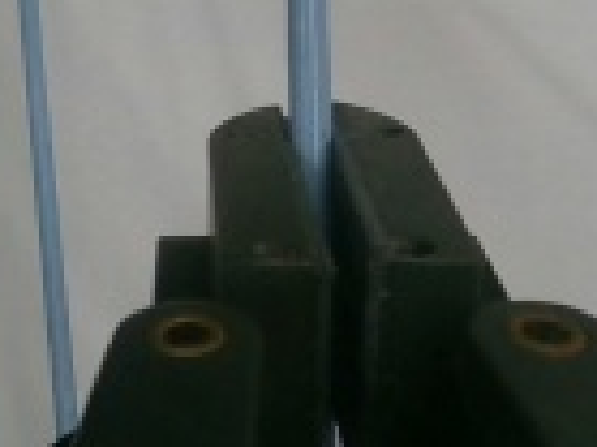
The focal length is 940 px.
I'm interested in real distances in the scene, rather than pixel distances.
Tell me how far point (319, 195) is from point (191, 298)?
0.026 metres

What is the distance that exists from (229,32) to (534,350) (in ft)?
0.690

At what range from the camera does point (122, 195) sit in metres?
0.255

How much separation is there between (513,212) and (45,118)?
0.437 feet

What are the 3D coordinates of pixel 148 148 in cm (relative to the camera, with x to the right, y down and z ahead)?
(-4.3, -2.1, 26.0)

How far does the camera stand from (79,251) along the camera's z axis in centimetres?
24.9

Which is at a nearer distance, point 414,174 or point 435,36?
point 414,174

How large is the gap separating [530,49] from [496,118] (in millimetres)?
26

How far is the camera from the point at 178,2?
0.278 meters

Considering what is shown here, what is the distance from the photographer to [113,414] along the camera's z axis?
6.9 centimetres

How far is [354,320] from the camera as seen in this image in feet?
0.297

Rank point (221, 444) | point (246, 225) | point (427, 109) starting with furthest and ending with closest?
point (427, 109) → point (246, 225) → point (221, 444)

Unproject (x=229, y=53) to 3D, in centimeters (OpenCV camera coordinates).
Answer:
(-2.1, -5.0, 27.2)

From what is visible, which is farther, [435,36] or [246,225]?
[435,36]

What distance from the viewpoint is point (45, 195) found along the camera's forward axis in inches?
10.01

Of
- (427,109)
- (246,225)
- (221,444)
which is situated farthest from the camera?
(427,109)

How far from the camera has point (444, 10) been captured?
28.1 centimetres

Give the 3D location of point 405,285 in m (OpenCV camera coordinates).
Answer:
(0.009, 0.005, 0.086)

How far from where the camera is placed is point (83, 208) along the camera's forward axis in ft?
0.832

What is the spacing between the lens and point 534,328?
8.4 centimetres

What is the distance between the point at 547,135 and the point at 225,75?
0.093 m

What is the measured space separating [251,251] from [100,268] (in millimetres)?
168

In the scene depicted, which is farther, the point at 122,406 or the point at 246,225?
the point at 246,225
